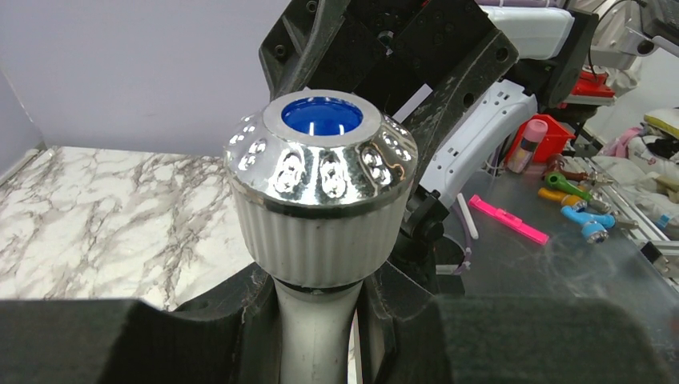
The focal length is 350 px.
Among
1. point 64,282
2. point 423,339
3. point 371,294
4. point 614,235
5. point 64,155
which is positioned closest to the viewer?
point 423,339

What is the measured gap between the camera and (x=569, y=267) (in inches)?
24.13

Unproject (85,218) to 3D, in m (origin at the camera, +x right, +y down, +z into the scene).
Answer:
(-0.455, 0.041, 0.606)

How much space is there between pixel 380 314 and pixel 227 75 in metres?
0.746

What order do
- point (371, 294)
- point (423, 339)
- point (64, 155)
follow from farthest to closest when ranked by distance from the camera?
point (64, 155)
point (371, 294)
point (423, 339)

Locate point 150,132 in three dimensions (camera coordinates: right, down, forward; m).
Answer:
(-0.440, -0.145, 0.789)

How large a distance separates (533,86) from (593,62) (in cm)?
33.2

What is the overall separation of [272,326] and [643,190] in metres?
2.306

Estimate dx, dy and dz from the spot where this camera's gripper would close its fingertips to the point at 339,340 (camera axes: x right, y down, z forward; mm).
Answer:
(6, 20, -56)

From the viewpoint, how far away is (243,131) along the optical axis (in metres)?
0.064

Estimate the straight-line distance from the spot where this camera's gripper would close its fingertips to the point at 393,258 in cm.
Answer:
45.0

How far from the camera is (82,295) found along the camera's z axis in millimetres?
493

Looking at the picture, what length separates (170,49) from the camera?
67.5cm

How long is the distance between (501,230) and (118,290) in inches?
26.18

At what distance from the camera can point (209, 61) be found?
69.3 cm

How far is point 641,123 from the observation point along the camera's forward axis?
6.510 feet

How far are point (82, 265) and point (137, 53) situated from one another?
416 millimetres

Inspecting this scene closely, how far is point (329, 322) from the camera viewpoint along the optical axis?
0.289ft

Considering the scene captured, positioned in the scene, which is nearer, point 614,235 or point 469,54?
point 469,54

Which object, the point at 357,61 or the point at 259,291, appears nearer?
the point at 259,291

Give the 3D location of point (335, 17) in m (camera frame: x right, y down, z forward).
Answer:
(-0.004, -0.083, 0.160)

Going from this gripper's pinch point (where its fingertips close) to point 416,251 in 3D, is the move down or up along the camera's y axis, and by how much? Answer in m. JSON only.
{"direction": "down", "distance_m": 0.071}

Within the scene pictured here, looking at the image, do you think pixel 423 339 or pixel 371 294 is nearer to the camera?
pixel 423 339

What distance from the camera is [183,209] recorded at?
0.646m

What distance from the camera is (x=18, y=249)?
545mm

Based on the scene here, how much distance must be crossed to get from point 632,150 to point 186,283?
246.0 centimetres

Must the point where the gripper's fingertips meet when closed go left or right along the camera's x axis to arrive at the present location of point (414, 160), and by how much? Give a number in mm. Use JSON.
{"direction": "right", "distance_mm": 21}
